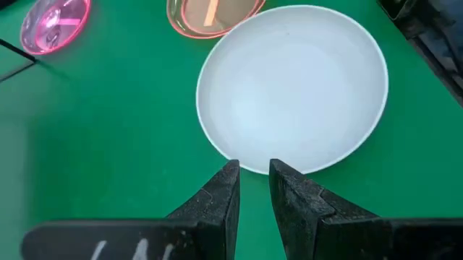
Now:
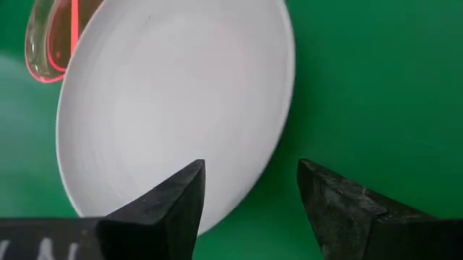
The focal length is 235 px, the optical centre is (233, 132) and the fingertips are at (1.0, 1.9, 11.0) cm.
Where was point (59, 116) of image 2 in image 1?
[200, 80]
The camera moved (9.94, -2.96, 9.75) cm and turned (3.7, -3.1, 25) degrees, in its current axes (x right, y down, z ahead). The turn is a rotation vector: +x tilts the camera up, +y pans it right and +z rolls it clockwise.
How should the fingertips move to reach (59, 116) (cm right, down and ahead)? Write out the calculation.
In image 1: (200, 80)
Lens distortion: small
Without the rotation = (200, 80) rotated by (-3.7, 3.1, -25) degrees = (197, 111)
Shift in x = 197 − 59 = 138 px
Pixels from centre = 197 − 233 = -36 px
Depth = (focal length × move right − pixels from centre × move ahead) ÷ shift = (235 × 9.94 − (-36) × 9.75) ÷ 138 = (2335.9 − (-351)) ÷ 138 = 2686.9 ÷ 138 = 19.5 cm
Right of the camera ≈ -14.6 cm
Down from the camera ≈ -1.3 cm
Offset = (right, down, depth) − fingertips = (-14.6, -1.3, 19.5) − (1.0, 1.9, 11.0) = (-15.6, -3.2, 8.5) cm
Is that point where the fingertips would close? no
